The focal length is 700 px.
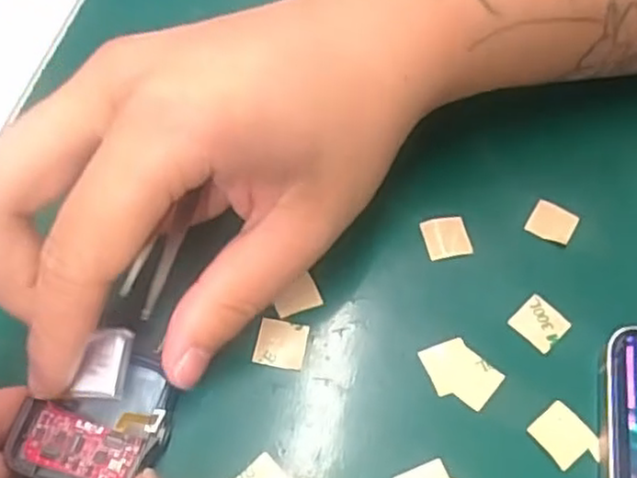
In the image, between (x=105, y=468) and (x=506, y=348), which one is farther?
(x=506, y=348)

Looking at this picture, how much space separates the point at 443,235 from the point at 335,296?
44 mm

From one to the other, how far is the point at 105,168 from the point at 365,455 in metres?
0.11

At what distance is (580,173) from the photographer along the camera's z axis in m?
0.26

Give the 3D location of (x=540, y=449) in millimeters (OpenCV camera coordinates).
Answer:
(65, 61, 204)

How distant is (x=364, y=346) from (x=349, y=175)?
0.190 ft

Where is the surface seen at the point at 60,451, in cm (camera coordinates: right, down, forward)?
(-7.0, 5.8, 19.1)

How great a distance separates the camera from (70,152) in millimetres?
178

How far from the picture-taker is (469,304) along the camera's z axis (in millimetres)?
229

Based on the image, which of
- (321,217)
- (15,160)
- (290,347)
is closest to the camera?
(15,160)

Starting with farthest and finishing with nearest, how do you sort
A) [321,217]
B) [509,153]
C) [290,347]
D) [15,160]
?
[509,153] → [290,347] → [321,217] → [15,160]

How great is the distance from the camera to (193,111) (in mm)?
164

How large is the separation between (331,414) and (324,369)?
1.4 cm

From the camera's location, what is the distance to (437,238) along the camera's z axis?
240mm

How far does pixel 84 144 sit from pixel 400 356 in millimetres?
112

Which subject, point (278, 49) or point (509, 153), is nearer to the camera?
point (278, 49)

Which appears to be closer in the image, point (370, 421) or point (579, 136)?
point (370, 421)

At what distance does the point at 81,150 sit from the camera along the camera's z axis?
17.9 cm

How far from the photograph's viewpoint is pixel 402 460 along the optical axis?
202mm

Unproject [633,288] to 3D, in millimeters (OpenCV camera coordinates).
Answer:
(106, 17, 236)

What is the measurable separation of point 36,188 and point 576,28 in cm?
17.1

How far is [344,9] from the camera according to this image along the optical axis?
202mm

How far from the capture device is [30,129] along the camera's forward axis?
176 millimetres
